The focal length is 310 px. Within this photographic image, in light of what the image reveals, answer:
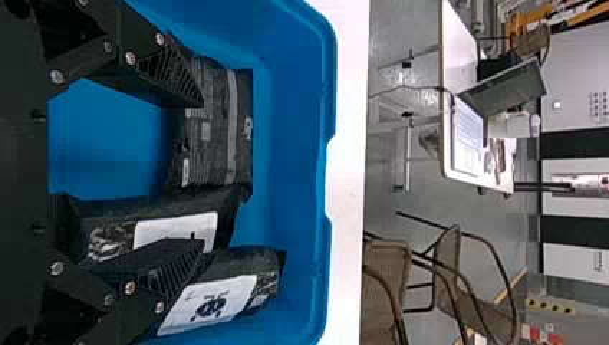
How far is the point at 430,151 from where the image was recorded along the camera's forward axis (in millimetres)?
1431

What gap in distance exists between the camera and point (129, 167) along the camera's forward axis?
24.5 cm

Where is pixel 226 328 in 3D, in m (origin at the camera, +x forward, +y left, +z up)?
(0.274, 0.074, -0.139)

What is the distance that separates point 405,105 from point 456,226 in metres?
1.055

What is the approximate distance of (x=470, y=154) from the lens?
113.0cm

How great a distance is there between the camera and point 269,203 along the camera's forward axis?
0.348 metres

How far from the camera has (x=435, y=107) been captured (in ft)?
9.568

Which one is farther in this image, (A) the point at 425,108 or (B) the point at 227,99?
(A) the point at 425,108

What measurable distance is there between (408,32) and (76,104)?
266.2 centimetres

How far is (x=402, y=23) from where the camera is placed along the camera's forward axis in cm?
239.7

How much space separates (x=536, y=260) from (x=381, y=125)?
29.404 ft

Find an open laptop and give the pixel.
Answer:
[503, 89]

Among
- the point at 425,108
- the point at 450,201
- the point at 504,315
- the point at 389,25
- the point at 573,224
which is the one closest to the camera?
the point at 504,315

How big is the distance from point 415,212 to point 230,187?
95.25 inches

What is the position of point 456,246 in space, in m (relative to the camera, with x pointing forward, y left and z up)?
(1.824, -0.861, -0.443)

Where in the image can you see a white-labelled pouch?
(173,230)

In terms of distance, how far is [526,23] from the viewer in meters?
5.247

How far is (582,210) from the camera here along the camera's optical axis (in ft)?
24.925

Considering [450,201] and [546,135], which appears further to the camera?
[546,135]
